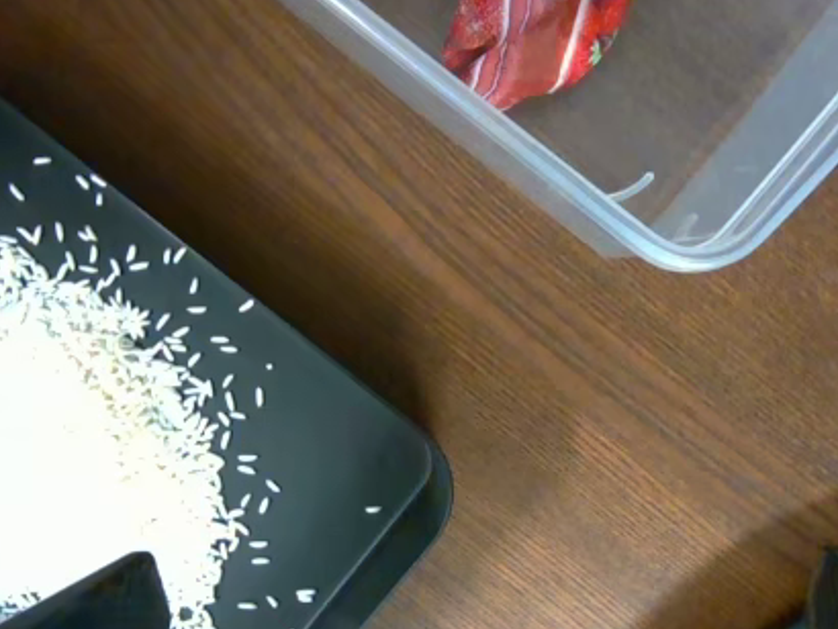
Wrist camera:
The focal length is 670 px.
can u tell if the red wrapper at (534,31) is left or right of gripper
Right, as far as I can tell.
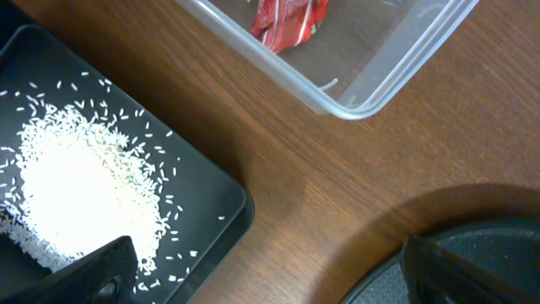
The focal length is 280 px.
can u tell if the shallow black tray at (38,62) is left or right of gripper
Left, as far as I can tell.
